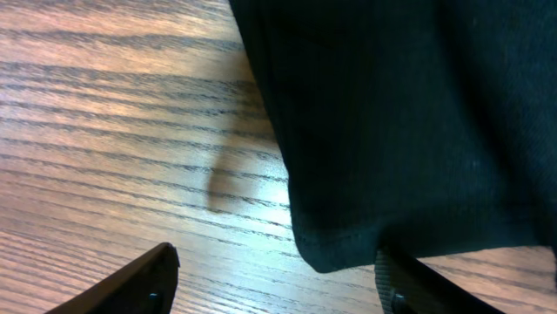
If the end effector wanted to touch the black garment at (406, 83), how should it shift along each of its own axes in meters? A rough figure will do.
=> Right 0.04 m; up 0.06 m; forward 0.01 m
